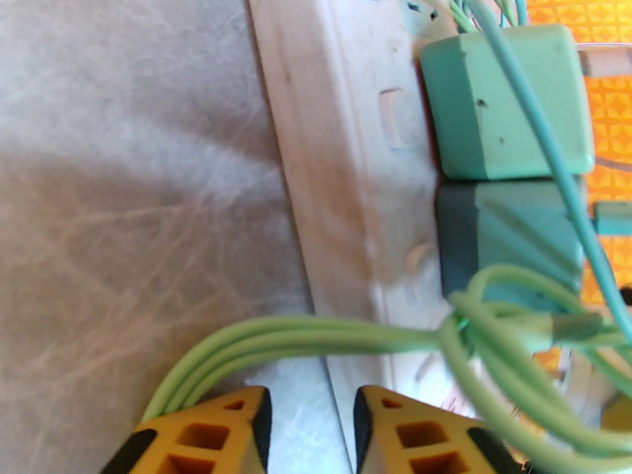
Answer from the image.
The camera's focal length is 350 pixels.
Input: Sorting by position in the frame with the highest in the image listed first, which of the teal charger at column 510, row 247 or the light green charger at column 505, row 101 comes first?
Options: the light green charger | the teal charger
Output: the light green charger
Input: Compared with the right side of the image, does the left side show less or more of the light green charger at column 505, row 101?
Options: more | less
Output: less
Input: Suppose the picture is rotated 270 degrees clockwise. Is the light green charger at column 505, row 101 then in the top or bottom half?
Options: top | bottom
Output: top
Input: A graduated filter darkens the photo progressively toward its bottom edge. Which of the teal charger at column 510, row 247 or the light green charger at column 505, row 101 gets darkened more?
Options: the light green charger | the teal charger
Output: the teal charger
